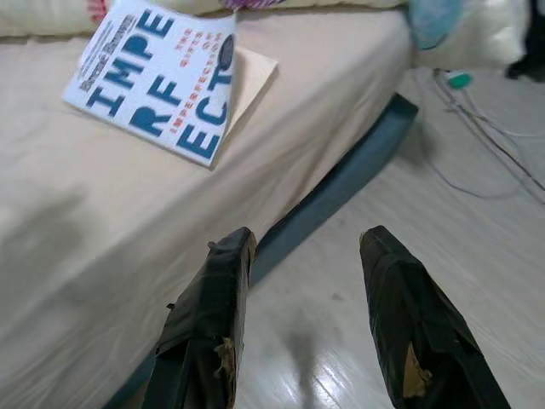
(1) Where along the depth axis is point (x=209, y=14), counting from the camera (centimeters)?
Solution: Approximately 43.4 cm.
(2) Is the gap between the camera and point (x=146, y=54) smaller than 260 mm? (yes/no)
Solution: No.
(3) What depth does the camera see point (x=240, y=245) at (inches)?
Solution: Approximately 3.5 in.
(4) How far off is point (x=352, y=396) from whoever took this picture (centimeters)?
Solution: Approximately 62.7 cm.
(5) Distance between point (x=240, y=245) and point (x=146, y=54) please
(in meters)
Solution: Approximately 0.374 m.
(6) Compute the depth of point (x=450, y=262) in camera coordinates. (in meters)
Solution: Approximately 0.728 m.
